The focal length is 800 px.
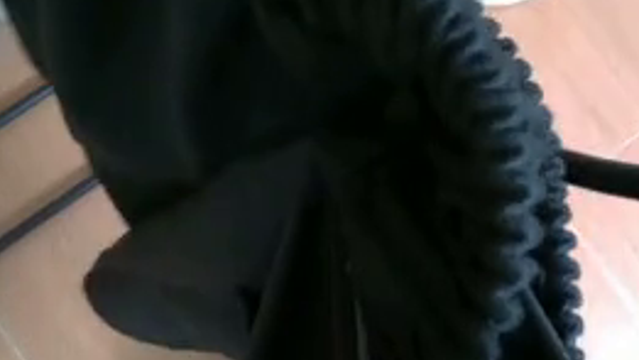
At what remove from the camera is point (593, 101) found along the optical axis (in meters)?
1.369

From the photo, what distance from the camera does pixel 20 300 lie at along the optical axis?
3.994 ft

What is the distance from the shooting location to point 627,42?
1.399 m

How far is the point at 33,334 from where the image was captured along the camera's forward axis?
1.208m

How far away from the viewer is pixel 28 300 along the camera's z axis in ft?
3.997
